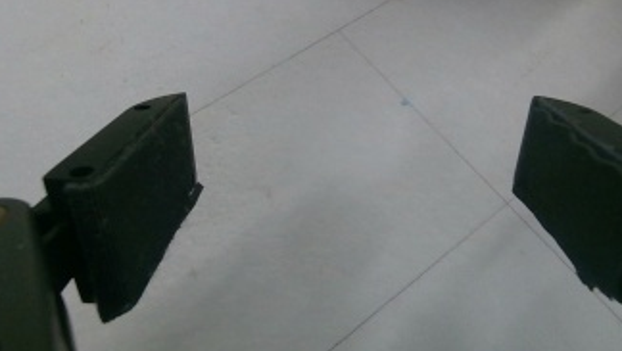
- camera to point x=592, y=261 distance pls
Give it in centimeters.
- Somewhere near 7.7 centimeters.
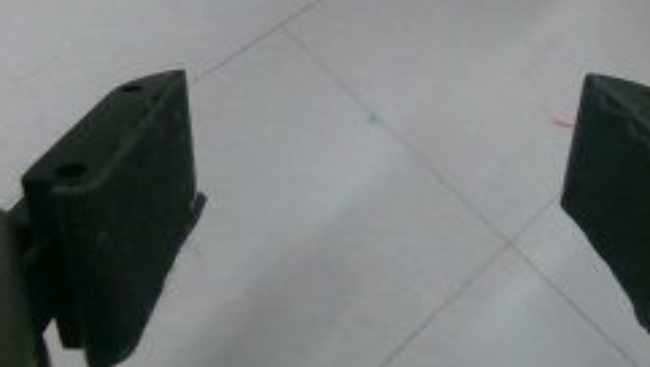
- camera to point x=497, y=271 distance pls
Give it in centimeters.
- Somewhere near 14.6 centimeters.
